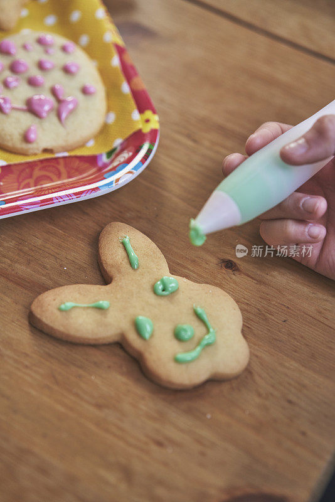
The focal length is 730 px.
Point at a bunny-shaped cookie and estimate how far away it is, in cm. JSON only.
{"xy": [148, 315], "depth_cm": 29.1}
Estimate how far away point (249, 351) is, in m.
0.30
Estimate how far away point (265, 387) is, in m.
0.29
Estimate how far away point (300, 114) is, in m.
0.39
